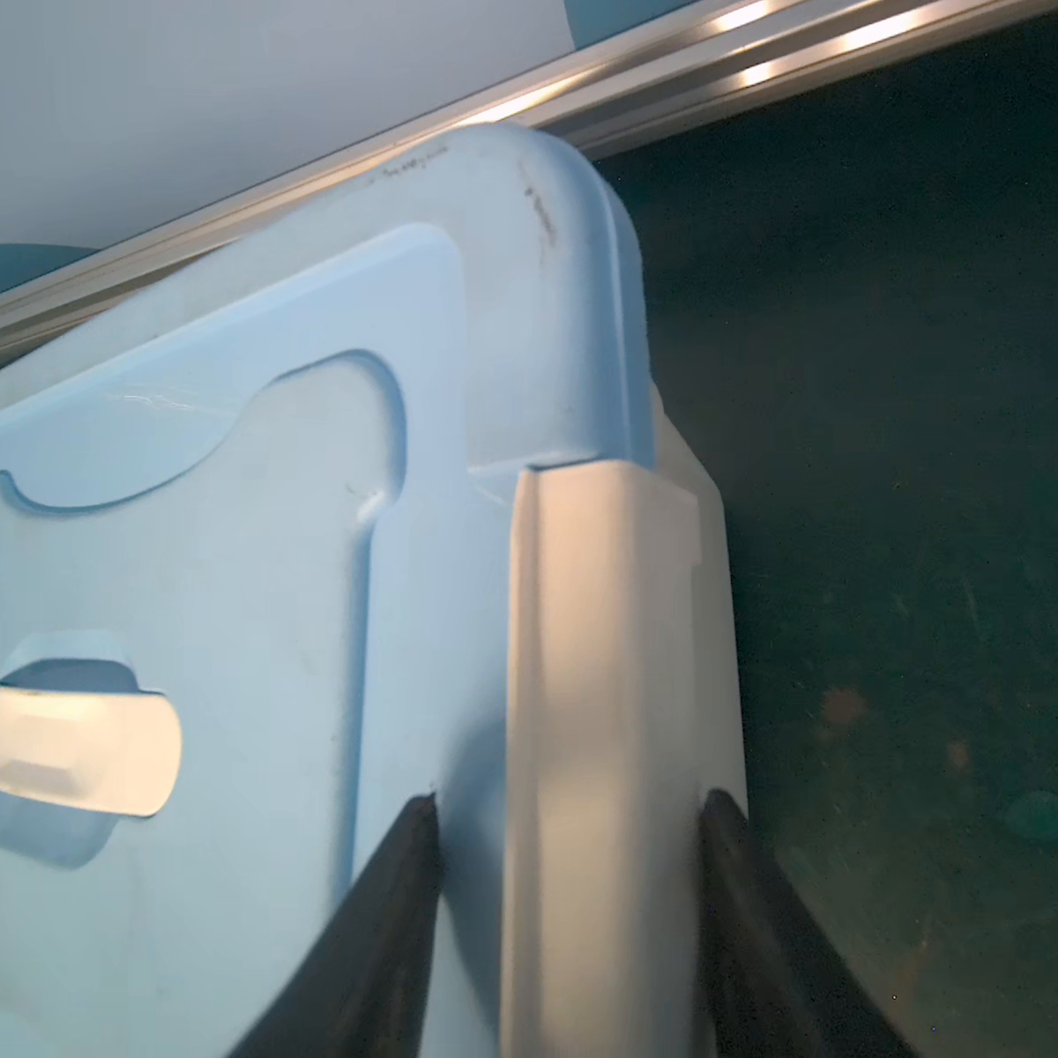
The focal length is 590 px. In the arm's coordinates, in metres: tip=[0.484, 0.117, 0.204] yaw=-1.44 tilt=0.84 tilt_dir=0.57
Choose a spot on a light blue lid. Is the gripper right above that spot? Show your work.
Light blue lid: pixel (207, 509)
Where the gripper would land: (550, 825)
Gap right in the image ~ -0.098 m
Gap up in the image ~ 0.059 m
Image right, in the arm's axes = (cos(yaw), sin(yaw)) = (cos(-1.44), sin(-1.44)) = (0.130, -0.991)
Image up, in the arm's axes = (-sin(yaw), cos(yaw)) = (0.991, 0.130)
Move = gap right * image right + gap up * image up = -0.098 * (0.130, -0.991) + 0.059 * (0.991, 0.130) = (0.046, 0.105) m
Target = tip + move = (0.484, 0.117) + (0.046, 0.105) = (0.530, 0.222) m
Distance to move = sqrt(0.046**2 + 0.105**2) = 0.115 m
Lined up (within 0.02 m)? 0.115 >= 0.02, so no
